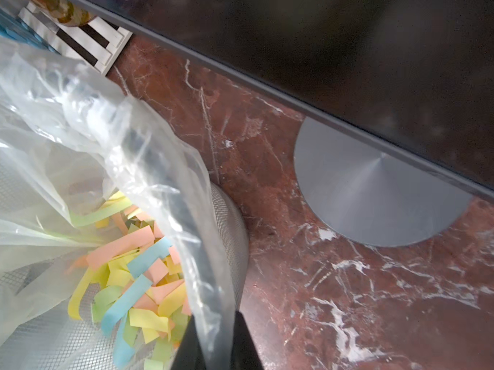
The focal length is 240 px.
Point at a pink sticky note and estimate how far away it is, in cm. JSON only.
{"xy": [139, 237], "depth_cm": 28.9}
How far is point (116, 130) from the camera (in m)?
0.09
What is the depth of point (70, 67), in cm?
9.8
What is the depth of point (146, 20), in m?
0.16
